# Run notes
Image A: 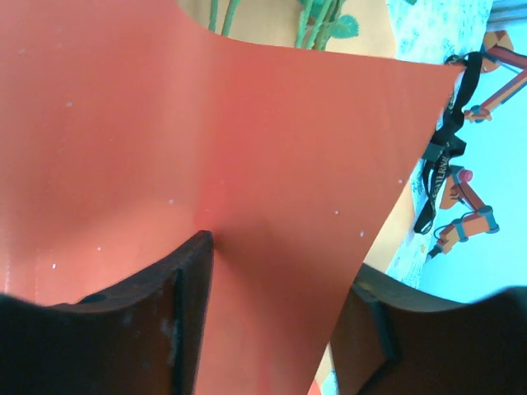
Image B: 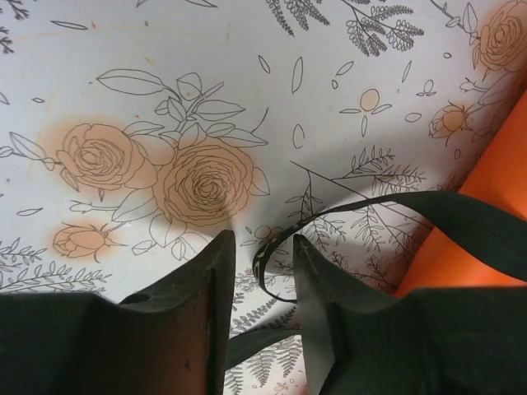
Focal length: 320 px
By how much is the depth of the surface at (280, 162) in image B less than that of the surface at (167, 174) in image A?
38 mm
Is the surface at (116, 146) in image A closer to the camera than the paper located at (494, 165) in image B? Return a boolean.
false
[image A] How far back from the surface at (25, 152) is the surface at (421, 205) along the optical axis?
~392 mm
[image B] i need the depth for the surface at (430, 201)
~158 mm
